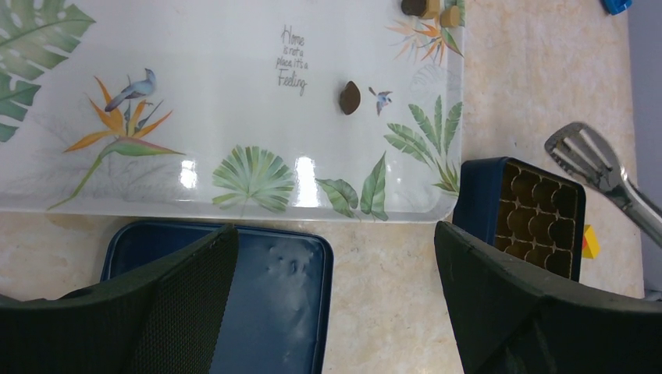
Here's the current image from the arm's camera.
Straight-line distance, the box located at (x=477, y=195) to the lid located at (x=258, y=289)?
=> About 266 millimetres, straight-line.
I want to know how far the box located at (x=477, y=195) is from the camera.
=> It's 395 millimetres away.
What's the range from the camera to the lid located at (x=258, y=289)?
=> 302 millimetres or so.
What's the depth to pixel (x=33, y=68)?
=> Pixel (x=33, y=68) sits about 229 millimetres away.
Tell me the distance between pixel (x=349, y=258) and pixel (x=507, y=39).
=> My estimate is 390 millimetres.
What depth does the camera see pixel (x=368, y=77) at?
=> 355 millimetres, roughly.
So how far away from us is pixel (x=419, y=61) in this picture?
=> Around 392 millimetres.
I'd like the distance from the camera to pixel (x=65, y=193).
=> 235 millimetres.
